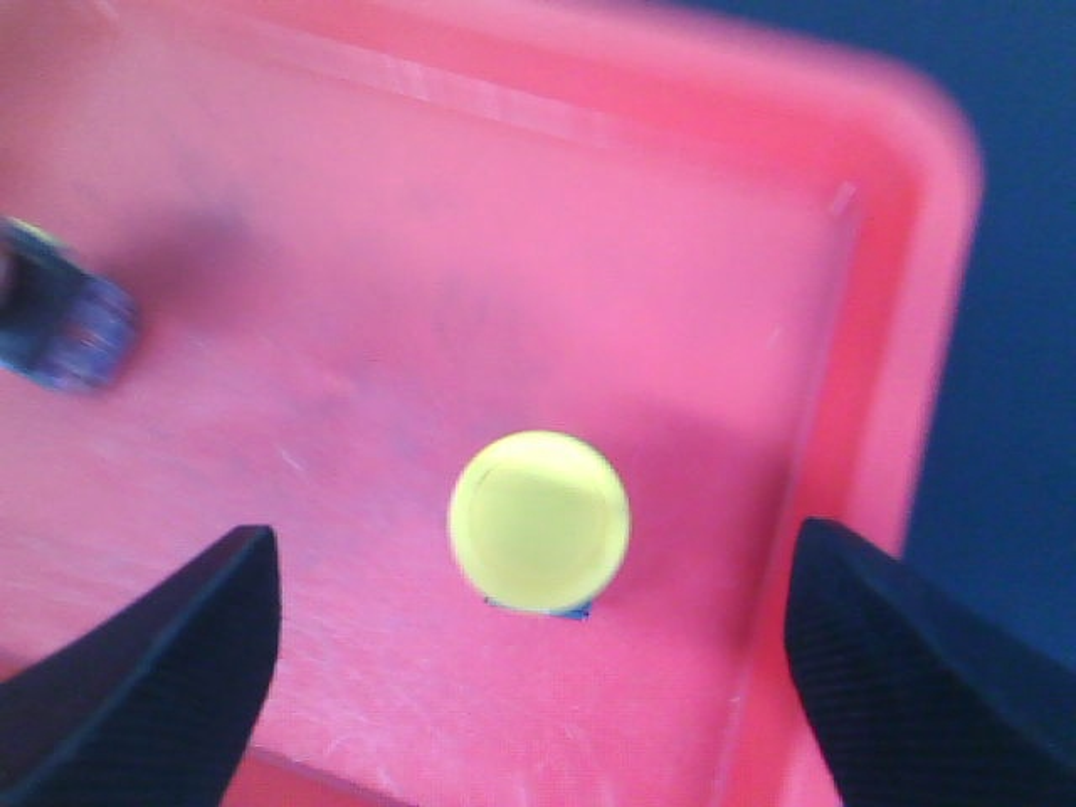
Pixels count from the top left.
the yellow-capped switch seen at [538, 520] real width (meters): 0.041
est. distance the red-capped push-button switch seen at [58, 318] to the yellow-capped switch seen at [538, 520] (meters): 0.152
